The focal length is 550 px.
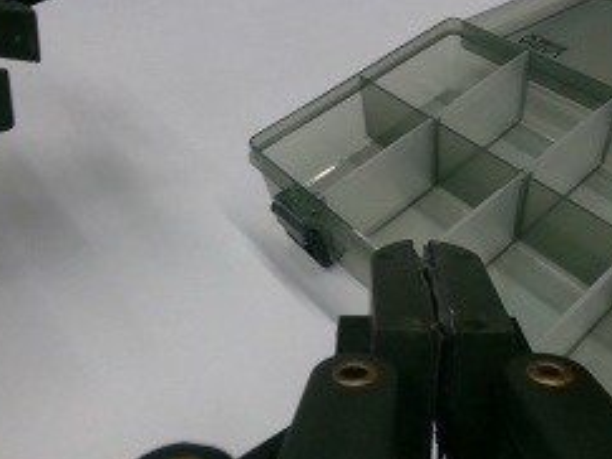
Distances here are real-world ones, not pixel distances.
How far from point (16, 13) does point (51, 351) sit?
0.143 metres

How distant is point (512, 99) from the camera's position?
26.0 cm

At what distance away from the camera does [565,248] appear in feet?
0.670

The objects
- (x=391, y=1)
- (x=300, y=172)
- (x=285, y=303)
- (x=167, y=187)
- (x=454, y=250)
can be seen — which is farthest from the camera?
(x=391, y=1)

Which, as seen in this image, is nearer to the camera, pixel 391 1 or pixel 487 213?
pixel 487 213

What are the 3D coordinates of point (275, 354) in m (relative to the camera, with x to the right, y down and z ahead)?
(-0.011, 0.050, 0.219)

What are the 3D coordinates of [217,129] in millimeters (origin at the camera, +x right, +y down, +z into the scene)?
(-48, -56, 319)

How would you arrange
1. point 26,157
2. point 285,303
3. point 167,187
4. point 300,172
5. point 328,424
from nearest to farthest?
point 328,424, point 285,303, point 300,172, point 167,187, point 26,157

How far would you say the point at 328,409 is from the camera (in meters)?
0.063

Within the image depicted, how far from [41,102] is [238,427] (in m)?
0.266

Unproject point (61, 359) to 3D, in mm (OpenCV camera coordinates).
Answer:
(-100, 54, 238)

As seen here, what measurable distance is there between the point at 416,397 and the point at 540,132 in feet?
0.754

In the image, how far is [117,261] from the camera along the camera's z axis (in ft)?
0.880

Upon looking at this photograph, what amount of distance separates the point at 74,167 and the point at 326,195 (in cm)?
17.3

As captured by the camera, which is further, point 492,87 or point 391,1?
point 391,1

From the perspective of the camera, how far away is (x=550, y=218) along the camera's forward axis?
0.202m

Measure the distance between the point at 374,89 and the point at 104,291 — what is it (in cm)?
15.3

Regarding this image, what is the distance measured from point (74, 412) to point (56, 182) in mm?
141

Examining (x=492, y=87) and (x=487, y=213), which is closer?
(x=487, y=213)

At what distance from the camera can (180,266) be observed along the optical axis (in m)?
0.259

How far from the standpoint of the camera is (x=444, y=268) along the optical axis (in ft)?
0.297

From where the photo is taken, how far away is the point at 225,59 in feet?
1.199

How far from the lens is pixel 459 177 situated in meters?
0.237
